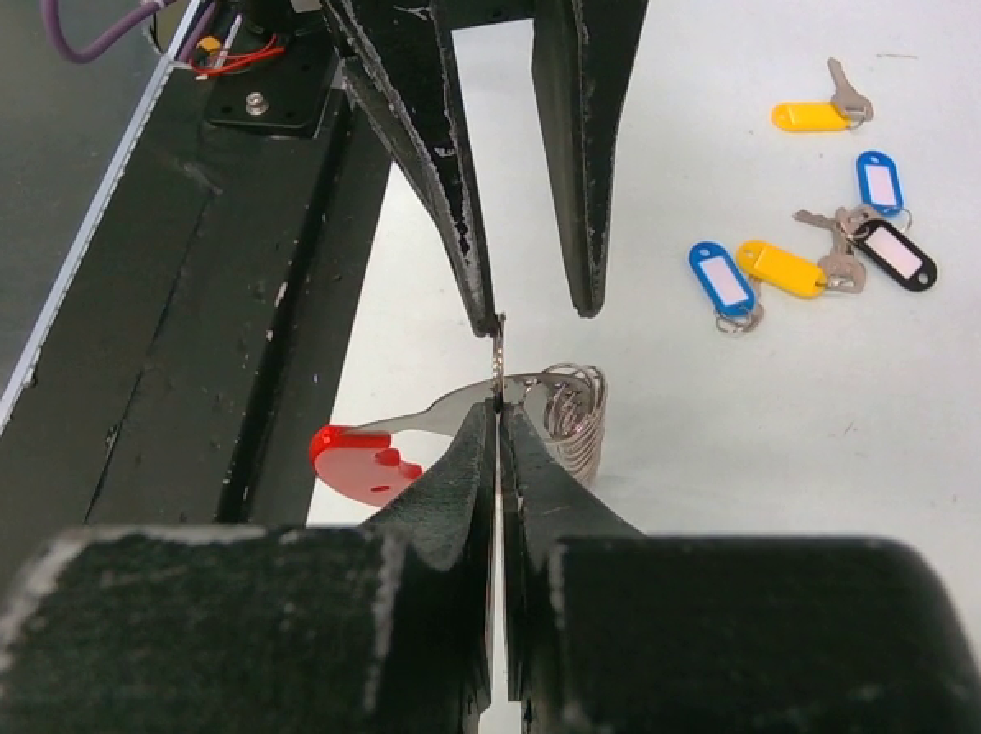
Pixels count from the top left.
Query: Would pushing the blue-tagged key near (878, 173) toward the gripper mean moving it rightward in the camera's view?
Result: no
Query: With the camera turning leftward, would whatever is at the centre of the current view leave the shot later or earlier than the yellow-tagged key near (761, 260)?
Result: later
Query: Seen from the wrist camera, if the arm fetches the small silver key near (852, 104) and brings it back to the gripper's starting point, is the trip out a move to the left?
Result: no
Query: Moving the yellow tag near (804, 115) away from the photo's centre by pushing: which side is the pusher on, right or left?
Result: left
